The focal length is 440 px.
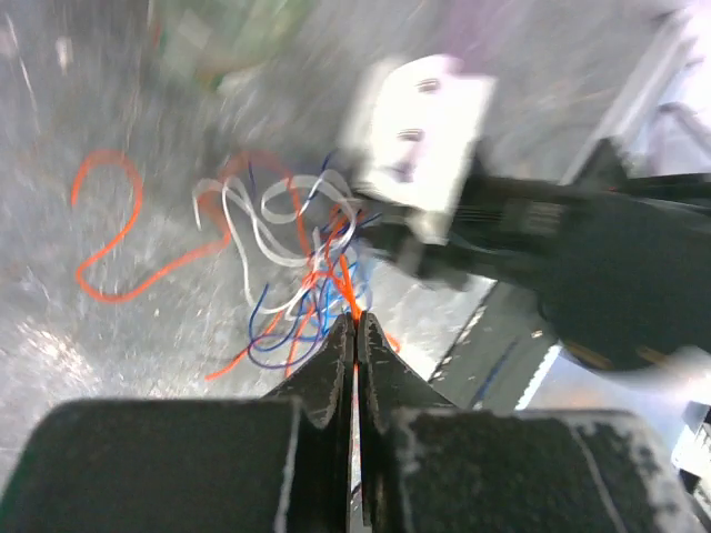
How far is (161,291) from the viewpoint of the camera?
276mm

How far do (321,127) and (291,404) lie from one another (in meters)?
0.306

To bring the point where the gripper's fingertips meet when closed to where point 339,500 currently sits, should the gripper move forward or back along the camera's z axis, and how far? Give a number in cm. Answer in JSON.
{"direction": "back", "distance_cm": 8.6}

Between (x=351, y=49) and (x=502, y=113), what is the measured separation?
6.38 inches

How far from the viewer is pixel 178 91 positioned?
0.882ft

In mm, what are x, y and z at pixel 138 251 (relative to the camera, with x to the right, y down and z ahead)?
(-138, -10, 267)

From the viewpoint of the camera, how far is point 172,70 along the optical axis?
0.870 feet

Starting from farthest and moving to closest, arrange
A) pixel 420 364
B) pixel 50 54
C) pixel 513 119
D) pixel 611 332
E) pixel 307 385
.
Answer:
pixel 513 119 > pixel 420 364 > pixel 50 54 > pixel 611 332 > pixel 307 385

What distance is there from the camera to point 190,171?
0.910 ft

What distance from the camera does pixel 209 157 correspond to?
11.11 inches

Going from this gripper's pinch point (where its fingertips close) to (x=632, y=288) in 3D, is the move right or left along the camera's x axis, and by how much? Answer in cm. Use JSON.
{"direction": "right", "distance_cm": 8.3}

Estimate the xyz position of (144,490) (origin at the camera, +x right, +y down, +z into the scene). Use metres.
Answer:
(-0.015, 0.015, 0.030)

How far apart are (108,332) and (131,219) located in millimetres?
71

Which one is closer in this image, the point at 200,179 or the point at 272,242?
the point at 200,179

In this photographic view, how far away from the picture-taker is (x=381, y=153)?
0.531ft

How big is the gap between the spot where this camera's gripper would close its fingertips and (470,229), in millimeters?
101

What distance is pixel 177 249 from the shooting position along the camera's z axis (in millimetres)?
278

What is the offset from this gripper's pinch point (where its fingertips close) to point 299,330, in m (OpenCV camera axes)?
(-0.045, 0.027, 0.177)

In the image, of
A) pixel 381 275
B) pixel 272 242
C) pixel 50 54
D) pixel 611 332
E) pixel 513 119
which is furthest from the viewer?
pixel 513 119

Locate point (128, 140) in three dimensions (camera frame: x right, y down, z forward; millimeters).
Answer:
(-140, -76, 259)

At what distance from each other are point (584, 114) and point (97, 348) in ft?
1.625

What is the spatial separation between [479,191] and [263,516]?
0.214 meters

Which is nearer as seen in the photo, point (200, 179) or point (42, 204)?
point (42, 204)

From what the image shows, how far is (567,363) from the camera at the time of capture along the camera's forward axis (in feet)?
1.598

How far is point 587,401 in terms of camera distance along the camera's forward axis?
20.19 inches

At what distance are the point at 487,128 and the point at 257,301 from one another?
258 millimetres

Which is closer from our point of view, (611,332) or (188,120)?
(611,332)
